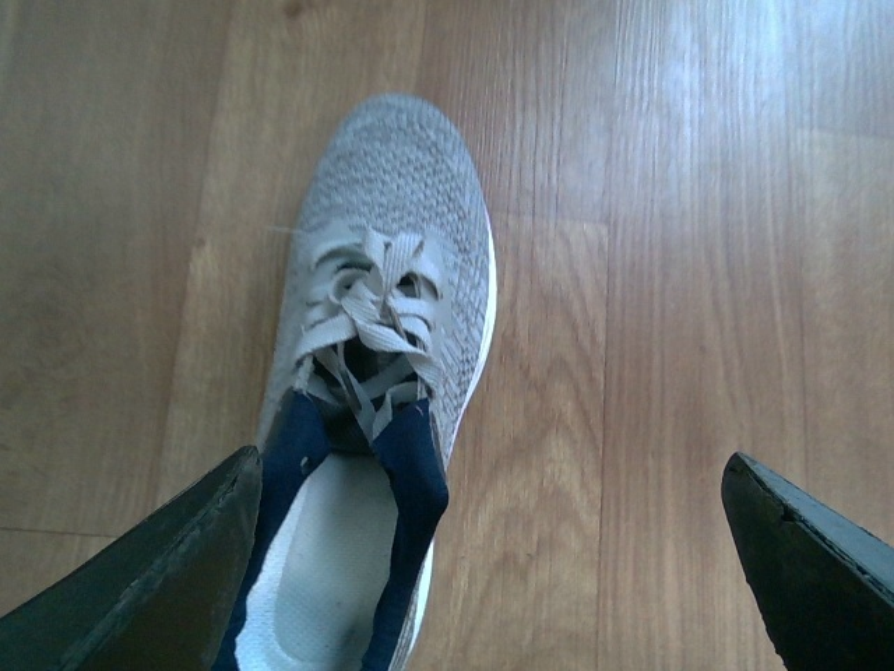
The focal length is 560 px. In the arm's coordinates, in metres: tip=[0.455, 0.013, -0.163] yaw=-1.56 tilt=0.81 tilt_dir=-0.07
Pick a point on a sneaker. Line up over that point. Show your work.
Sneaker: pixel (384, 280)
Where the gripper would land: (454, 480)
Gap right in the picture ≈ -0.023 m
Gap up in the picture ≈ 0.062 m
Picture right, in the arm's axes = (cos(yaw), sin(yaw)) = (cos(-1.56), sin(-1.56)) = (0.011, -1.000)
Picture up, in the arm's axes = (-sin(yaw), cos(yaw)) = (1.000, 0.011)
Move = gap right * picture right + gap up * picture up = -0.023 * (0.011, -1.000) + 0.062 * (1.000, 0.011) = (0.062, 0.024) m
New position = tip + move = (0.455, 0.013) + (0.062, 0.024) = (0.517, 0.037) m
Length of the move = sqrt(0.062^2 + 0.024^2) = 0.066 m
Lined up before the move (within 0.02 m)? 0.066 >= 0.02, so no
